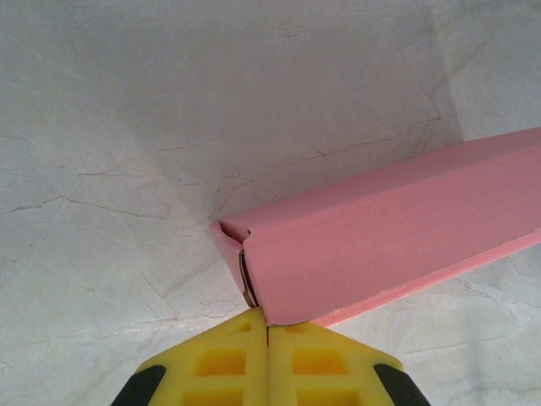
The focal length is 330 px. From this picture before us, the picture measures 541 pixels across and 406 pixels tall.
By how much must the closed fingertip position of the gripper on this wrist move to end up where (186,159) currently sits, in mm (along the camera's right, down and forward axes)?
(-50, -63, 114)

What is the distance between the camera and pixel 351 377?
60 mm

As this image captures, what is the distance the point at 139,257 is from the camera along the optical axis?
20.7 cm

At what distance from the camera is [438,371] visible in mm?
276

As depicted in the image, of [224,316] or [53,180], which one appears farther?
[224,316]

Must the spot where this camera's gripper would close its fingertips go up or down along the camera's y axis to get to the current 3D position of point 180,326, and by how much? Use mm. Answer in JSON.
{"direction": "down", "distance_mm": 45}

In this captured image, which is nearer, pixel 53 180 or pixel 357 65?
pixel 53 180

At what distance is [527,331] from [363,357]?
325 mm

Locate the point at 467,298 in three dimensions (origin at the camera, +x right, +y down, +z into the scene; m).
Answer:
(0.168, 0.078, 0.274)

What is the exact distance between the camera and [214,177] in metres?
0.212

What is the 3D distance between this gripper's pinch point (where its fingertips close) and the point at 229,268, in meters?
0.124

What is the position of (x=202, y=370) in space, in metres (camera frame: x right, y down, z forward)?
(-0.013, 0.035, 0.070)

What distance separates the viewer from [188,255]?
214 mm

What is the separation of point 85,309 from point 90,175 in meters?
0.082

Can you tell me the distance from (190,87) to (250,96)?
38mm

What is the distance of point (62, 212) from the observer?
19.3cm

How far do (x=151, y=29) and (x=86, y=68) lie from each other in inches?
1.73

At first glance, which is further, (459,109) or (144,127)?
(459,109)

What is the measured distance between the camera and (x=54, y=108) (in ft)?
0.611

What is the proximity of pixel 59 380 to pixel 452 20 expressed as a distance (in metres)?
0.361

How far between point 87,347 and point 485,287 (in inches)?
12.05

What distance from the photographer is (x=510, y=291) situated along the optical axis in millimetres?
284

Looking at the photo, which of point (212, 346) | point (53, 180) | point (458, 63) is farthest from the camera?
point (458, 63)

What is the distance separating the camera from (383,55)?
23.0cm

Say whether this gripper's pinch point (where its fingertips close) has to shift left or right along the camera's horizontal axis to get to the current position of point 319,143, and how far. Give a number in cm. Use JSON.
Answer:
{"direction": "right", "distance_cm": 3.6}

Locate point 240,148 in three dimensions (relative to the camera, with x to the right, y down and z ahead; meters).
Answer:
(-0.016, -0.036, 0.214)

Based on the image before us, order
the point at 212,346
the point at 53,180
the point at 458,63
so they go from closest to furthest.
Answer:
the point at 212,346, the point at 53,180, the point at 458,63
